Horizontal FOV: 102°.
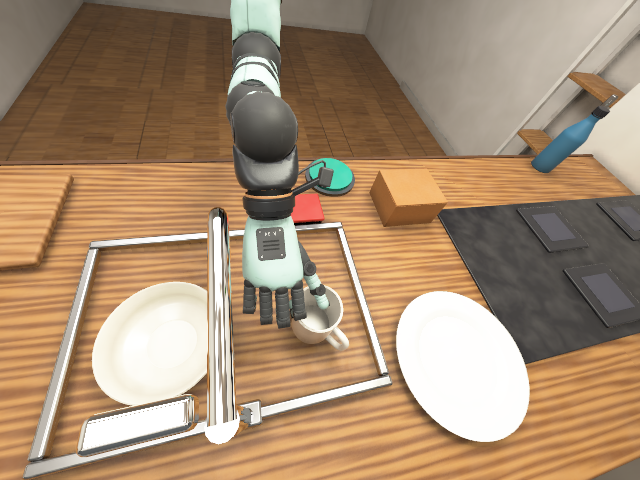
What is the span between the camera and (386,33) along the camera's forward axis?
10.685 ft

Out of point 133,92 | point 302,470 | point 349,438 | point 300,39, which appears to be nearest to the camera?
point 302,470

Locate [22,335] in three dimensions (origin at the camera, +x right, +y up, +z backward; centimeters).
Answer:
(-47.5, -15.2, -41.4)

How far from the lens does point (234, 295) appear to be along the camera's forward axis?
50.4 cm

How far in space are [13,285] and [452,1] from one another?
3.26m

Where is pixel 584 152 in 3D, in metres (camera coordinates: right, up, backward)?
(1.093, 0.362, -1.072)

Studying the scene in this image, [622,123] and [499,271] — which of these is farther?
[622,123]

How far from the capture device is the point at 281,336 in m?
0.48

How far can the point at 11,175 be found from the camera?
21.59 inches

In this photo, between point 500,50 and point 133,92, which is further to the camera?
point 133,92

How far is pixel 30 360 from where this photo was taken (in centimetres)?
39.8

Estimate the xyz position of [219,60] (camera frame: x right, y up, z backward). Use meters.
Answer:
(-1.055, 1.885, -2.724)

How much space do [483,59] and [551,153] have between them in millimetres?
1671

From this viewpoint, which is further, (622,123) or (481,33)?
(481,33)

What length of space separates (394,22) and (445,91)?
1397 millimetres

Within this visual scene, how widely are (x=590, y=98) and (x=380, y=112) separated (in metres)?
1.61

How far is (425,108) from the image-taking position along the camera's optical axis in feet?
8.84

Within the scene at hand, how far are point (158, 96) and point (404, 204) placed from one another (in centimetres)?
254.4

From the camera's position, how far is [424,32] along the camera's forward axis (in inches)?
102.69

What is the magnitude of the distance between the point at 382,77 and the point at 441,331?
134.30 inches

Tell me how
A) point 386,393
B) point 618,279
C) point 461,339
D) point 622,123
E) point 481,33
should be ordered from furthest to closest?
point 481,33, point 622,123, point 618,279, point 461,339, point 386,393

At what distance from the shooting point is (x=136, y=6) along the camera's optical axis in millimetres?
3064

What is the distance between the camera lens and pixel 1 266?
44.9 cm
